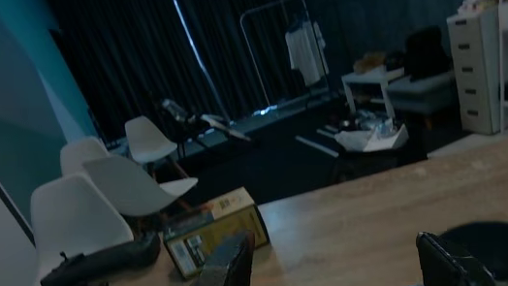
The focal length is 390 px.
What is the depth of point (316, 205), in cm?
62.6
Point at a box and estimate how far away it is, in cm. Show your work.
Position in the image: (192, 234)
Endpoints: (169, 253), (258, 212)
Size in the image = √((258 - 169)² + (253 - 212)²) = 98 px
Real size ≈ 13.1 cm
Distance = focal length · real size / size in the image = 390 · 13.1 / 98 = 52.1 cm
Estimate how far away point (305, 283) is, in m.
0.447
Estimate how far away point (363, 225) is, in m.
0.526
